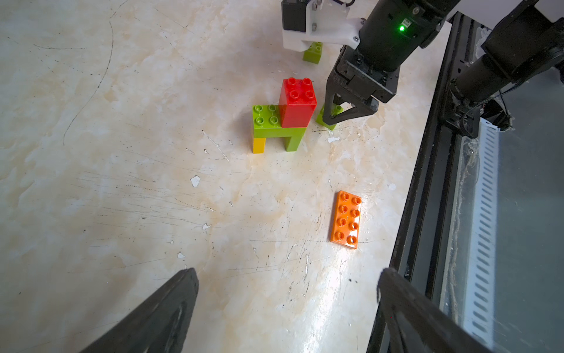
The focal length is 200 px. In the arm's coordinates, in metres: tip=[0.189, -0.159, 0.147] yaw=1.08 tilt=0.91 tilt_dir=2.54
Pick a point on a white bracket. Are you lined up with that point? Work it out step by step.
White bracket: pixel (323, 33)
Spot straight below the gripper: (266, 273)
Error right in the image ≈ 0.048 m
Error up in the image ≈ 0.222 m
Image right, in the arm's axes = (cos(yaw), sin(yaw)) = (cos(1.08), sin(1.08)) = (0.471, 0.882)
Image up, in the arm's axes = (-sin(yaw), cos(yaw)) = (-0.882, 0.471)
Move = error right * image right + error up * image up = 0.048 * (0.471, 0.882) + 0.222 * (-0.882, 0.471) = (-0.173, 0.147) m
Goal = tip + move = (0.189, -0.159) + (-0.173, 0.147) = (0.016, -0.012) m
Distance to move = sqrt((-0.173)^2 + 0.147^2) = 0.227 m
Lined up (within 0.02 m)? 0.227 >= 0.02, so no
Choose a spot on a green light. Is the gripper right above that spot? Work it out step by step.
Green light: pixel (401, 28)
Spot straight below the gripper: (266, 273)
Error right in the image ≈ 0.108 m
Error up in the image ≈ 0.190 m
Image right, in the arm's axes = (cos(yaw), sin(yaw)) = (cos(1.08), sin(1.08)) = (0.471, 0.882)
Image up, in the arm's axes = (-sin(yaw), cos(yaw)) = (-0.882, 0.471)
Move = error right * image right + error up * image up = 0.108 * (0.471, 0.882) + 0.190 * (-0.882, 0.471) = (-0.117, 0.185) m
Goal = tip + move = (0.189, -0.159) + (-0.117, 0.185) = (0.072, 0.026) m
Distance to move = sqrt((-0.117)^2 + 0.185^2) = 0.219 m
Lined up (within 0.02 m)? 0.219 >= 0.02, so no
